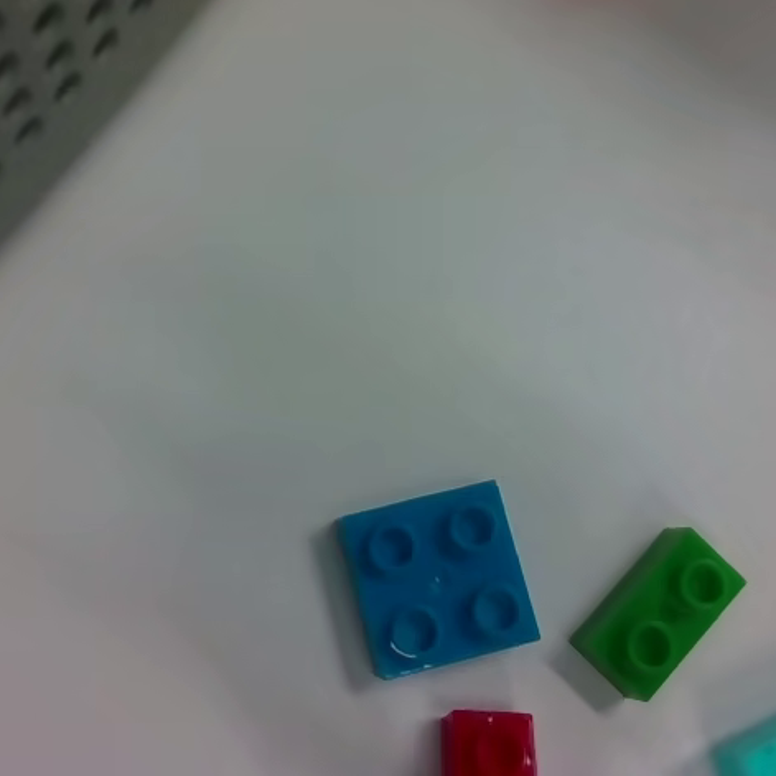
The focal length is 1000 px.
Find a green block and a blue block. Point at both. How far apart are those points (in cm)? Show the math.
Green block: pixel (656, 612), depth ≈ 19.1 cm
Blue block: pixel (439, 580), depth ≈ 19.0 cm
Gap in the image plane ≈ 4.1 cm
Depth gap = 19.1 - 19.0 = 0.1 cm
Total distance = √(gap in the image plane² + depth gap²) = √(4.1² + 0.1²) = 4.1 cm
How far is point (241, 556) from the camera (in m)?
0.194
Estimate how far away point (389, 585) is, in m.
0.189
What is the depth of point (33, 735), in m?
0.185
